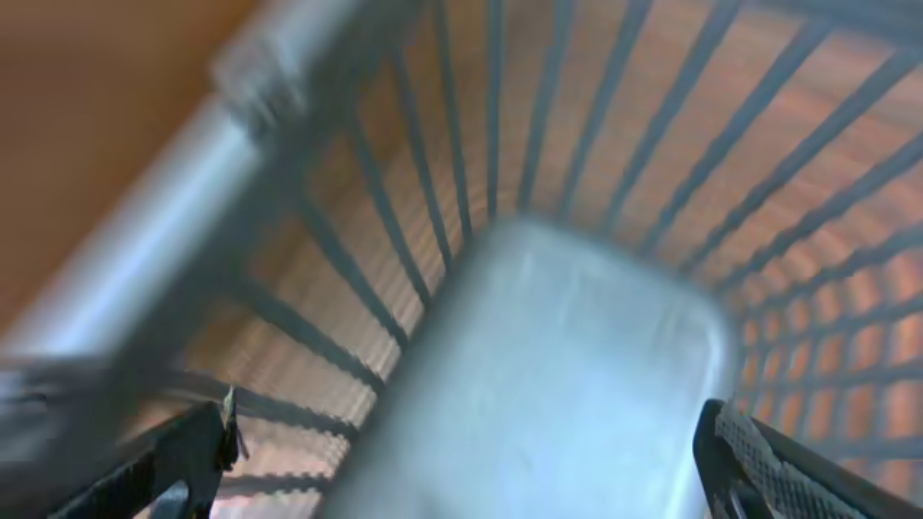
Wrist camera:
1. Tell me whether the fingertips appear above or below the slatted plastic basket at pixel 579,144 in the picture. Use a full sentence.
In the picture, the fingertips are below the slatted plastic basket at pixel 579,144.
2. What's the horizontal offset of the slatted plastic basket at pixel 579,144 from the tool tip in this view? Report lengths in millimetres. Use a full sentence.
Lining my fingers up with the slatted plastic basket at pixel 579,144 takes a sideways move of 82 mm right.
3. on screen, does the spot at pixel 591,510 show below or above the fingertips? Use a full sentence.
In the picture, the spot at pixel 591,510 is below the fingertips.
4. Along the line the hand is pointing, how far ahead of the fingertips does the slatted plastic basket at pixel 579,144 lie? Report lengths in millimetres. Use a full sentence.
The axial distance from the jaws to the slatted plastic basket at pixel 579,144 is 262 mm.
